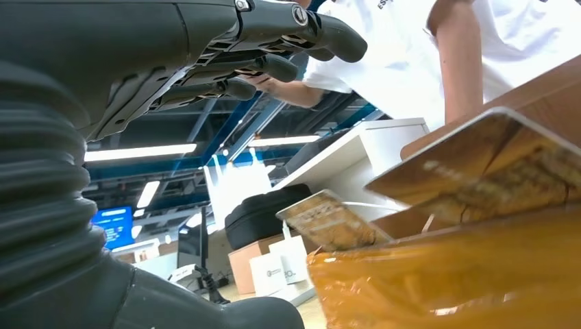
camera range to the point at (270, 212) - 838 millimetres.
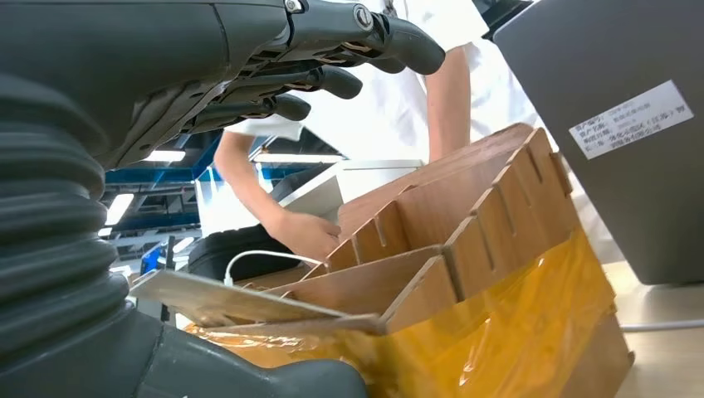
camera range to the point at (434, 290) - 110 millimetres.
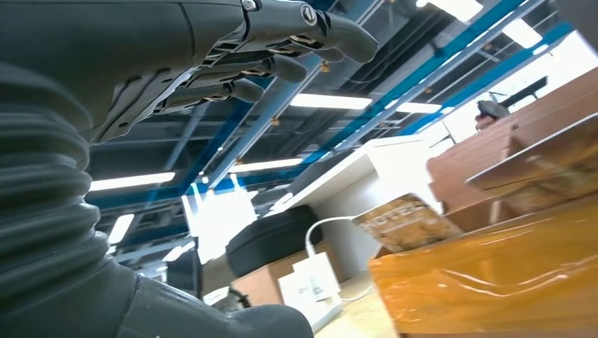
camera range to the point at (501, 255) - 167 millimetres.
